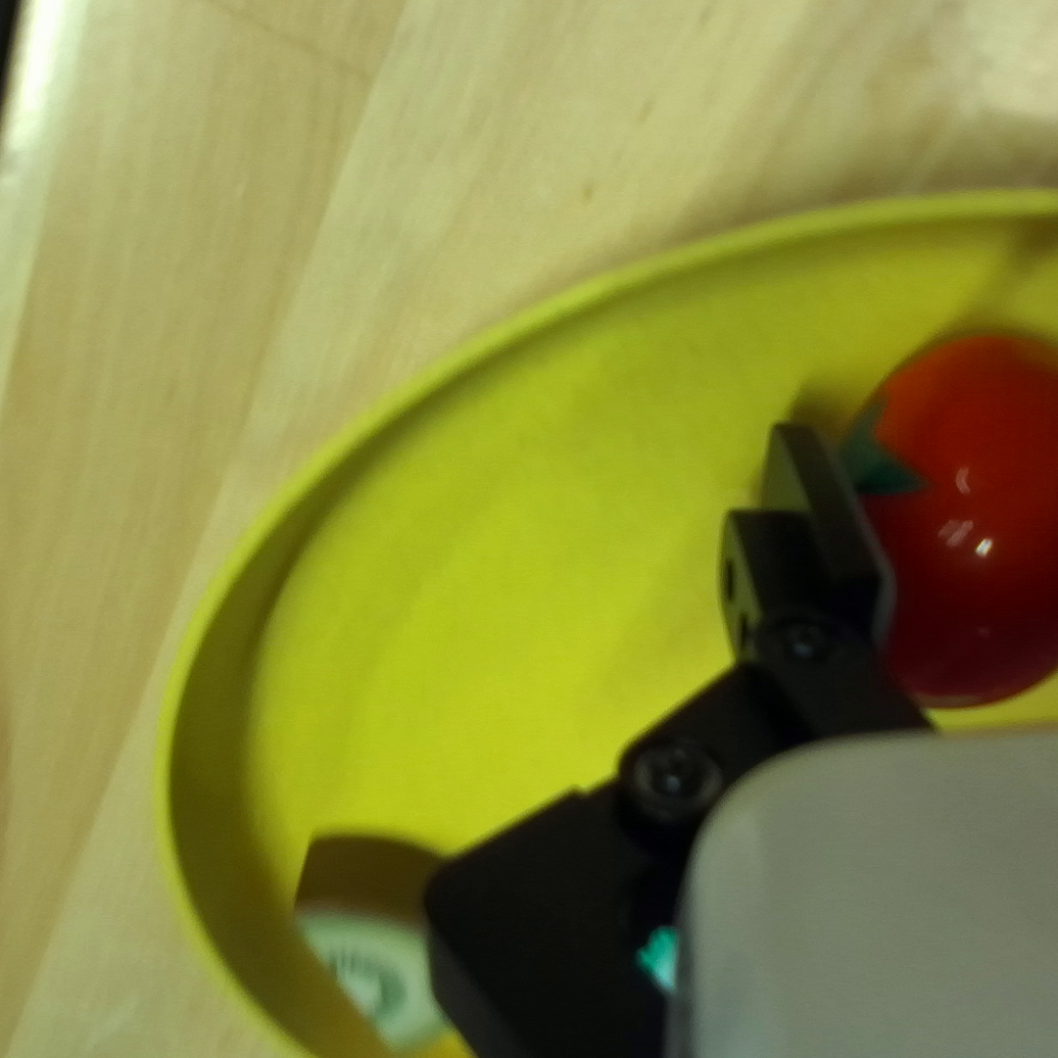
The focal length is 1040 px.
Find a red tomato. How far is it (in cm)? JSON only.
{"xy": [1001, 559], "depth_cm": 13.9}
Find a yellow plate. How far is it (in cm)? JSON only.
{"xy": [472, 648], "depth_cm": 18.8}
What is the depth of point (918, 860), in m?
0.07
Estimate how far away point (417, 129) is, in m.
0.14
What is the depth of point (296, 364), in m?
0.16
